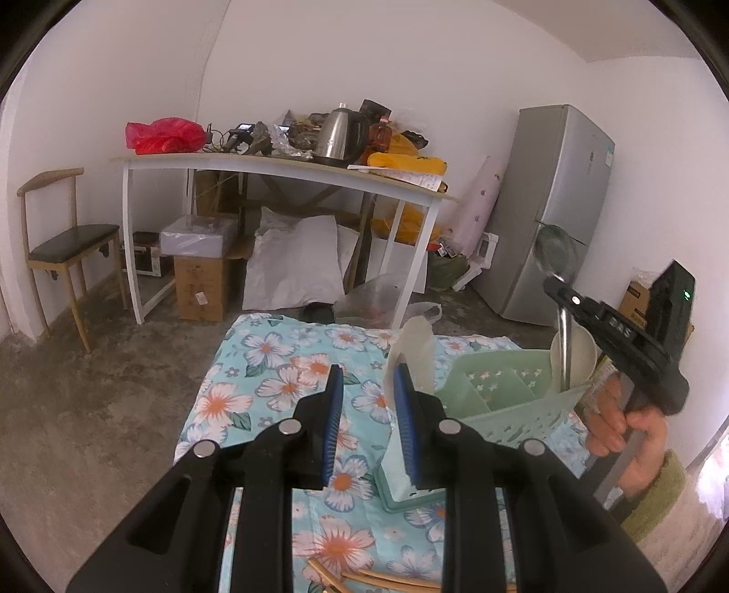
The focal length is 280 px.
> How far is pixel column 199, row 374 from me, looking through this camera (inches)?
Somewhere near 33.6 in.
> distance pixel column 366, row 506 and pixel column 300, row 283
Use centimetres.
~123.5 cm
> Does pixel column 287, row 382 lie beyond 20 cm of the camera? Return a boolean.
true
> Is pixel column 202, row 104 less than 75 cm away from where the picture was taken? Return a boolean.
false
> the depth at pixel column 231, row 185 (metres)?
I'd say 1.491 m.
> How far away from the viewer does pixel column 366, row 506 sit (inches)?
Pixel column 366, row 506 sits about 8.0 in away.
